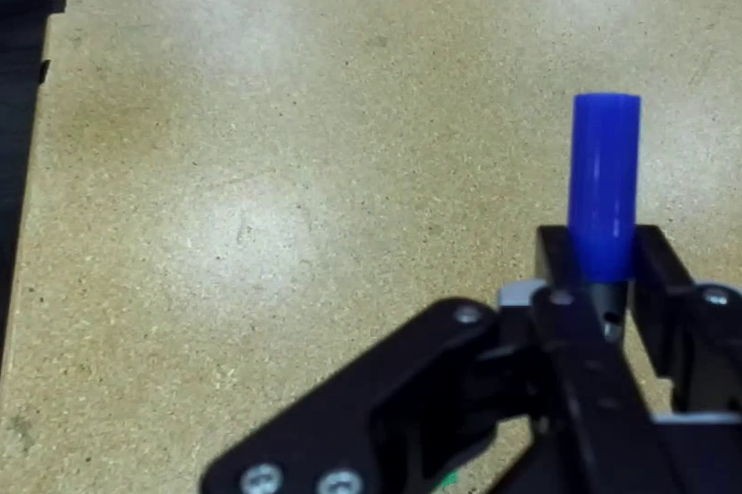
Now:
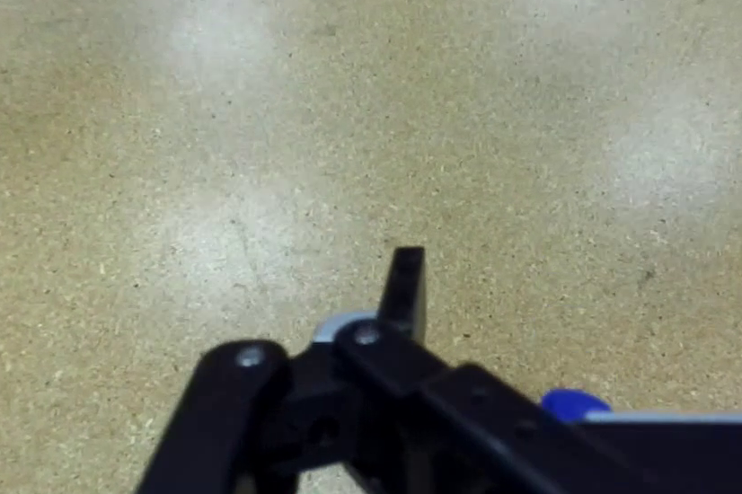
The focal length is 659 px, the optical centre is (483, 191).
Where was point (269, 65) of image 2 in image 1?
[328, 71]
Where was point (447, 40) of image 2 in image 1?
[484, 54]
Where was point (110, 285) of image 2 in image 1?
[196, 256]
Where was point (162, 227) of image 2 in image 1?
[238, 209]
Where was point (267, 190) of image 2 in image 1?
[327, 181]
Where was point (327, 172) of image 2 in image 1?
[379, 167]
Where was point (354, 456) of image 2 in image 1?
on the gripper
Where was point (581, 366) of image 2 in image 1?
hidden
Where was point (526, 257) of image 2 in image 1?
hidden
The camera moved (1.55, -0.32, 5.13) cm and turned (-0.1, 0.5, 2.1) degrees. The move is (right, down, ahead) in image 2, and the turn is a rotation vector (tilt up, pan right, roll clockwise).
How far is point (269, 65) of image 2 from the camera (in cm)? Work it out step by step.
In image 1: (328, 71)
Lens distortion: small
Without the rotation = (328, 71) rotated by (0.1, -0.5, -2.1) degrees = (318, 75)
Shift in x = 318 - 269 = 49 px
Pixels from centre = 318 - 483 = -165 px
Depth = (focal length · move right - pixels from centre · move ahead) / shift = (659 · 1.55 - (-165) · 5.13) / 49 = (1021.45 - (-846.45)) / 49 = 1867.9 / 49 = 38.1 cm
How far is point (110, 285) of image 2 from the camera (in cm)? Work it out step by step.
In image 1: (196, 256)
Lens distortion: small
Without the rotation = (196, 256) rotated by (0.1, -0.5, -2.1) degrees = (192, 266)
Shift in x = 192 - 110 = 82 px
Pixels from centre = 192 - 483 = -291 px
Depth = (focal length · move right - pixels from centre · move ahead) / shift = (659 · 1.55 - (-291) · 5.13) / 82 = (1021.45 - (-1492.83)) / 82 = 2514.28 / 82 = 30.7 cm
